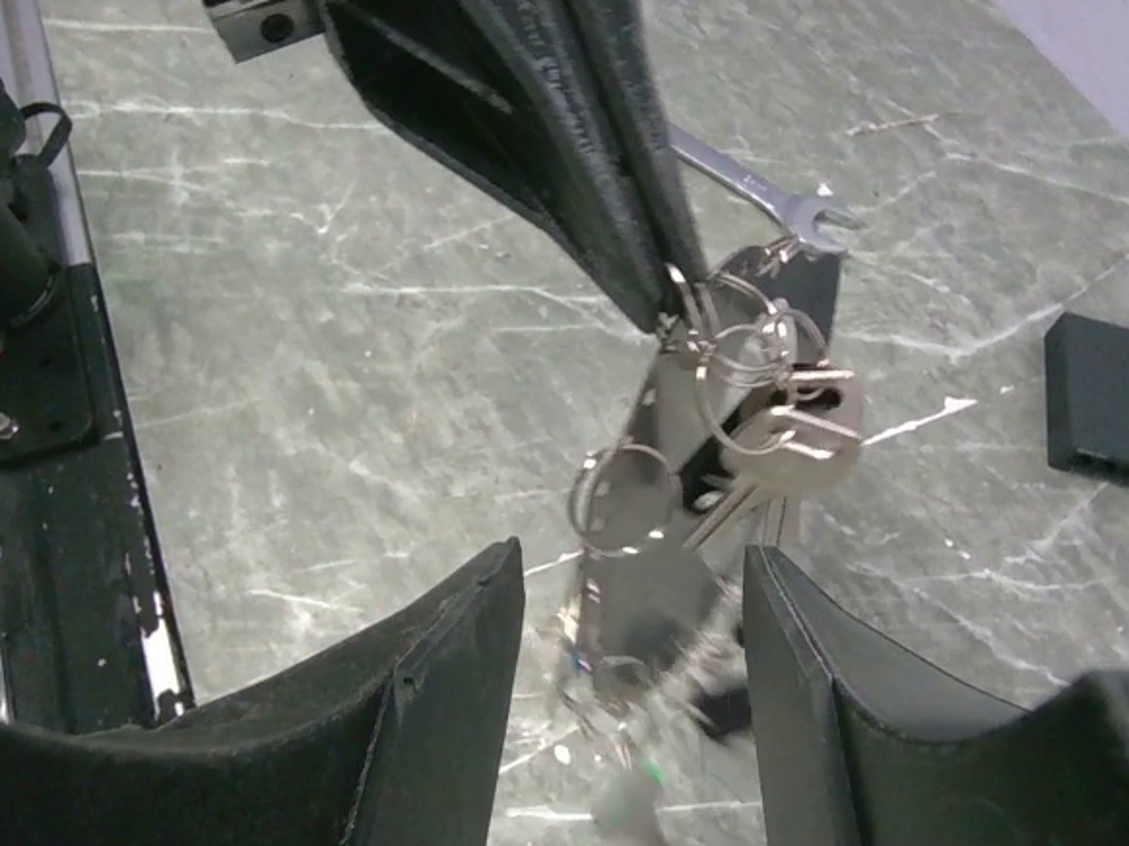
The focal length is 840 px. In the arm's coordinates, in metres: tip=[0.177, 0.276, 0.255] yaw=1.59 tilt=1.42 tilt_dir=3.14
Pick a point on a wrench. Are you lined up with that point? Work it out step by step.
Wrench: at (798, 210)
Going straight down, the gripper lands at: (579, 799)
Error right in the picture ≈ 0.122 m
Error up in the picture ≈ 0.361 m
Picture right, in the arm's axes = (cos(yaw), sin(yaw)) = (cos(1.59), sin(1.59)) = (-0.019, 1.000)
Picture up, in the arm's axes = (-sin(yaw), cos(yaw)) = (-1.000, -0.019)
Move = error right · picture right + error up · picture up = 0.122 · (-0.019, 1.000) + 0.361 · (-1.000, -0.019) = (-0.363, 0.115) m
Goal = tip + move = (0.177, 0.276) + (-0.363, 0.115) = (-0.186, 0.391) m
Distance to move = √((-0.363)² + 0.115²) = 0.381 m
Lined up (within 0.02 m)? 0.381 ≥ 0.02, so no
